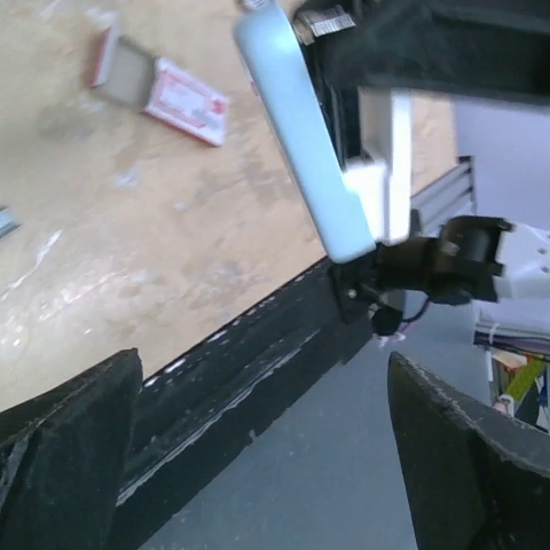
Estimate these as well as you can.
Figure out whether the small red-and-white box at (139, 79) lies left or right of the hand. Tell me briefly. Left for the small red-and-white box at (139, 79).
Find the depth of the small red-and-white box at (139, 79). Tell me briefly. It's roughly 33.4 centimeters from the lens.
